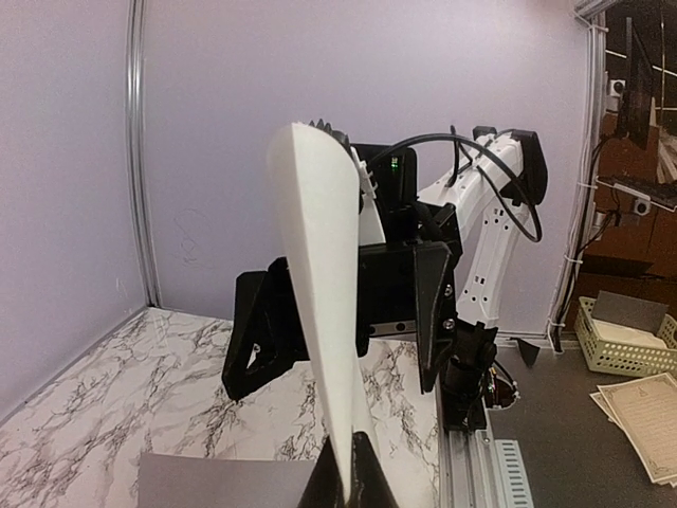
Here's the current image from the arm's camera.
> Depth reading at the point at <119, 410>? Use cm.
48.0 cm
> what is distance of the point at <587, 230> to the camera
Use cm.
62.6 cm
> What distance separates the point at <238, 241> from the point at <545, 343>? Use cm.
74.1 cm
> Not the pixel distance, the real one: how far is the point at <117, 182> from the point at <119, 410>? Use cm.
52.8 cm
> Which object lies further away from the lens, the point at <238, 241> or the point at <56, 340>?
The point at <238, 241>
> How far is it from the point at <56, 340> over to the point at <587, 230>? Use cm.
112.5 cm
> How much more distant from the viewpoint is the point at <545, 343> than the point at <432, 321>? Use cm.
55.3 cm
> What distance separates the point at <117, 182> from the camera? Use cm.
72.5 cm
